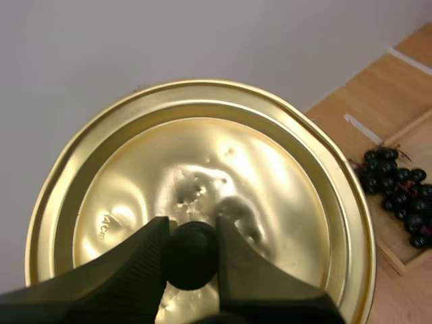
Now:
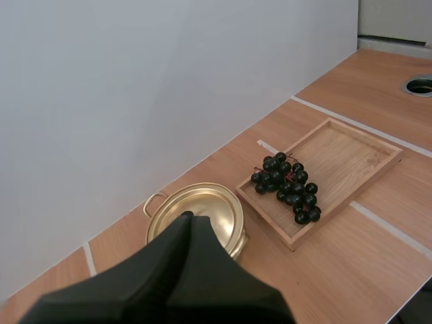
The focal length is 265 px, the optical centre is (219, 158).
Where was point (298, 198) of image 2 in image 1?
[419, 219]
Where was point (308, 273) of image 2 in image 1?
[423, 306]
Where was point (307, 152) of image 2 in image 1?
[419, 141]
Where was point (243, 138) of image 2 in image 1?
[324, 109]
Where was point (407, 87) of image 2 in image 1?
out of view
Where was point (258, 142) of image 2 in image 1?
[345, 116]
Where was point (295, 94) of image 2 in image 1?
[395, 46]
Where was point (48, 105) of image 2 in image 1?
[104, 103]
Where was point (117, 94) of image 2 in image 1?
[189, 76]
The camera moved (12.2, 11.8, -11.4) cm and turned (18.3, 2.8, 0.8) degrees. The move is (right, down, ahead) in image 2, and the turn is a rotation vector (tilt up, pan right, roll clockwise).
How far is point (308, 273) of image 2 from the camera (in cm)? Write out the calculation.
In image 1: (423, 306)
Lens distortion: small
Corrected for the turn = (423, 306) rotated by (-18.3, -2.8, -0.8) degrees = (459, 432)
Parallax in y = 432 - 273 = 159 px
Pixels from centre = 432 - 158 = 274 px
Depth = (focal length * move down - pixels from centre * move ahead) / parallax = (265 * 11.8 - 274 * (-11.4)) / 159 = (3127 - (-3123.6)) / 159 = 6250.6 / 159 = 39.3 cm
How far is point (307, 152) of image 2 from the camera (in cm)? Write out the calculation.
In image 1: (419, 141)
Lens distortion: small
Corrected for the turn = (419, 141) rotated by (-18.3, -2.8, -0.8) degrees = (405, 224)
Parallax in x = 405 - 307 = 98 px
Pixels from centre = 405 - 219 = 186 px
Depth = (focal length * move right - pixels from centre * move ahead) / parallax = (265 * 12.2 - 186 * (-11.4)) / 98 = (3233 - (-2120.4)) / 98 = 5353.4 / 98 = 54.6 cm
